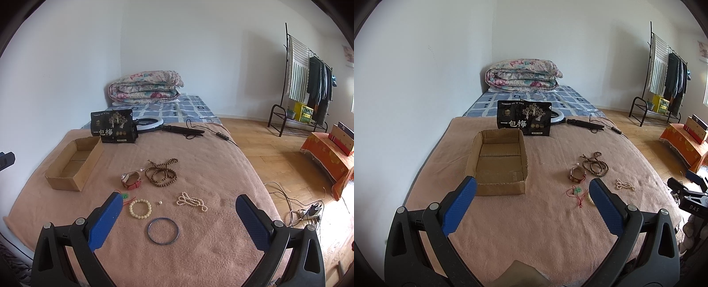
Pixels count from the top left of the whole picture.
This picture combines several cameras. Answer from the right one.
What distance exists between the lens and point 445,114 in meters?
0.606

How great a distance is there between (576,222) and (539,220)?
0.307 ft

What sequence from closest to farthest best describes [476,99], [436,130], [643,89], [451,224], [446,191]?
[451,224] → [446,191] → [436,130] → [476,99] → [643,89]

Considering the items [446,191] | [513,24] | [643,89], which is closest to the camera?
[446,191]

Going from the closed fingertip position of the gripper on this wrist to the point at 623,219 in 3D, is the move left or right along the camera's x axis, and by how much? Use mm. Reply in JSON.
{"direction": "right", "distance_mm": 56}

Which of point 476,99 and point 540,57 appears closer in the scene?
point 476,99

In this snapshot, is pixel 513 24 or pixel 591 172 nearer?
pixel 591 172

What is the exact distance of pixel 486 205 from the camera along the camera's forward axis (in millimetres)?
319

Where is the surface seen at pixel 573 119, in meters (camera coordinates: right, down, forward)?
(0.230, -0.104, 0.706)

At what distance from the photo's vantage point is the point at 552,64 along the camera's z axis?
3.776ft

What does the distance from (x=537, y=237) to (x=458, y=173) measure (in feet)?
1.033

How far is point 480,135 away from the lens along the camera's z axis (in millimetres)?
511

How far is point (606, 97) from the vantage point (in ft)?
6.060

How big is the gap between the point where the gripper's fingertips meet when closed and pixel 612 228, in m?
0.090

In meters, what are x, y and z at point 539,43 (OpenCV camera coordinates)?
(0.105, -1.190, 1.394)

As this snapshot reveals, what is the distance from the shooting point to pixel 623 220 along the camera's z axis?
0.190ft

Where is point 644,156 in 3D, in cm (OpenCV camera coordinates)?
(112.2, 17.0, 99.8)

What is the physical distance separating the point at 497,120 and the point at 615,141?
58.5cm

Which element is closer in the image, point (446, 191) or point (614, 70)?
point (446, 191)

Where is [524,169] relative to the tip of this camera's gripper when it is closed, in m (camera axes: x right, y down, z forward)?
(-0.021, 0.057, 0.269)

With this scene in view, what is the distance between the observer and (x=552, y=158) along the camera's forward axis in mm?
485

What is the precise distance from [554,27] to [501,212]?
1.885 meters

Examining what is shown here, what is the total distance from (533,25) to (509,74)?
2.700ft

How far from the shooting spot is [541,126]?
0.589 meters

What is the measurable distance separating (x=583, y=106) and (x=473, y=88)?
36.06 inches

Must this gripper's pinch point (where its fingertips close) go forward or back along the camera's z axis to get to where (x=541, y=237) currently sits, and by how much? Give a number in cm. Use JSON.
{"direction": "forward", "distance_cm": 12.5}

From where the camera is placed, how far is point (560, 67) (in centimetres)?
159.0
